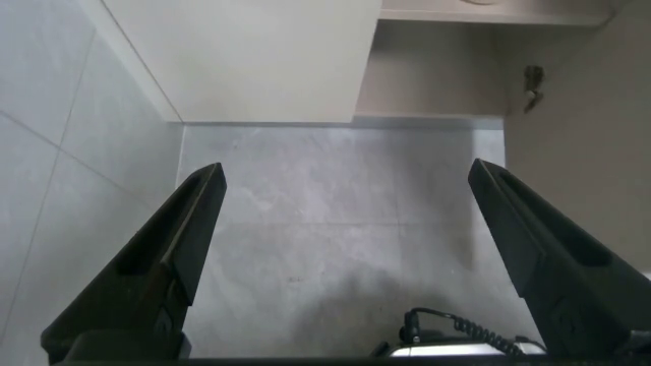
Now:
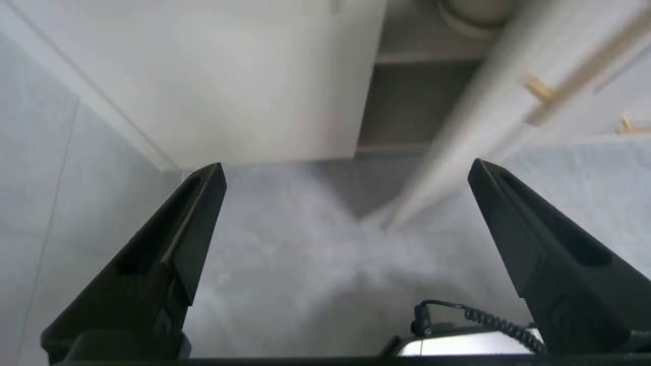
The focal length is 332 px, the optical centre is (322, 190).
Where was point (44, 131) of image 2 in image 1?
[62, 56]
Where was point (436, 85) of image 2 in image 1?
[435, 61]
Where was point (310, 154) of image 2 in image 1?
[311, 116]
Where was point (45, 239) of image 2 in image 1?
[57, 157]
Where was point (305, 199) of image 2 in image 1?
[303, 164]
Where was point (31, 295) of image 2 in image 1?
[42, 206]
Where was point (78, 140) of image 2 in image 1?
[93, 73]
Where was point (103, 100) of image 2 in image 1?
[118, 37]
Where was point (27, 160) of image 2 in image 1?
[46, 79]
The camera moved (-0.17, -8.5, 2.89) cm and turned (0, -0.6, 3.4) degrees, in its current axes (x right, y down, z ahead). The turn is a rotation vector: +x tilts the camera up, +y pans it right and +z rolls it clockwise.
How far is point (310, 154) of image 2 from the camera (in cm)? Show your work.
Same point in image 1: (311, 116)
Lens distortion: small
Corrected for the turn = (311, 116) rotated by (0, 0.6, -3.4) degrees = (310, 117)
Parallax in y = 117 - 154 = -37 px
Pixels from centre = 117 - 190 = -73 px
Depth = (focal length * move down - pixels from centre * move ahead) / parallax = (332 * (-8.5) - (-73) * 2.89) / (-37) = (-2822 - (-210.97)) / (-37) = -2611.03 / (-37) = 70.6 cm
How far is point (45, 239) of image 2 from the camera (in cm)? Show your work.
Same point in image 1: (57, 157)
Lens distortion: small
Corrected for the turn = (57, 157) rotated by (0, 0.6, -3.4) degrees = (61, 173)
Parallax in y = 173 - 239 = -66 px
Pixels from centre = 173 - 190 = -17 px
Depth = (focal length * move down - pixels from centre * move ahead) / parallax = (332 * (-8.5) - (-17) * 2.89) / (-66) = (-2822 - (-49.13)) / (-66) = -2772.87 / (-66) = 42.0 cm
